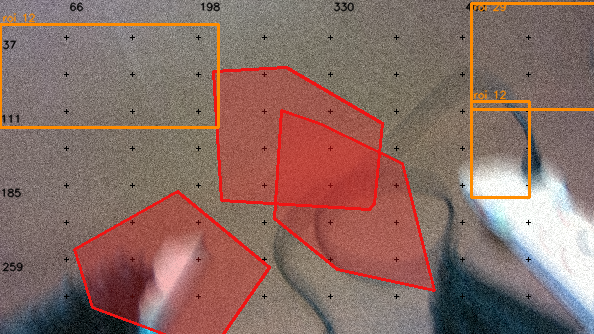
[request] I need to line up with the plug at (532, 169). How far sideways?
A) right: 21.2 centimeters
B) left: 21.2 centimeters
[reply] A
